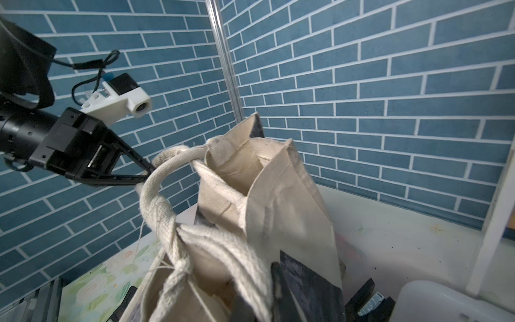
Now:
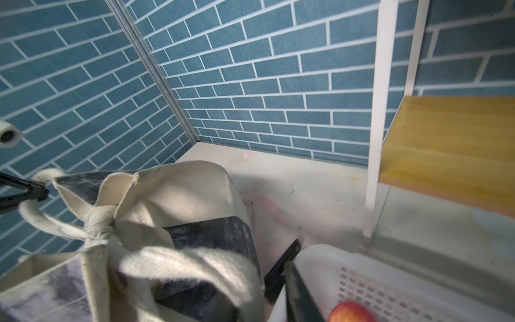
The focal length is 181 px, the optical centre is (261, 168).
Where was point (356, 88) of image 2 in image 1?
[448, 136]
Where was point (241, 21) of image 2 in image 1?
[332, 68]
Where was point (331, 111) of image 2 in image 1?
[413, 155]
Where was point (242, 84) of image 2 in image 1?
[317, 120]
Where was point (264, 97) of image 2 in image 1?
[337, 134]
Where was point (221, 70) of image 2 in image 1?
[299, 106]
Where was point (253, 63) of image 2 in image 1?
[334, 103]
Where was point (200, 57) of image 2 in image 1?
[282, 94]
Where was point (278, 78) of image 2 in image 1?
[358, 118]
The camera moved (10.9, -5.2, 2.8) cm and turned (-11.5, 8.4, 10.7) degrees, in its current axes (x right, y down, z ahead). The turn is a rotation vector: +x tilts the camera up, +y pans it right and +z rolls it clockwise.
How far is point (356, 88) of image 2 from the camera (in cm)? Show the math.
Same point in image 1: (448, 136)
Lens distortion: small, but non-square pixels can throw off triangulation
Estimated depth ≈ 37.2 cm
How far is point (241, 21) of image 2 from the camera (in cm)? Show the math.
Same point in image 1: (332, 68)
Lens distortion: small, but non-square pixels can throw off triangulation
Estimated depth ≈ 40.8 cm
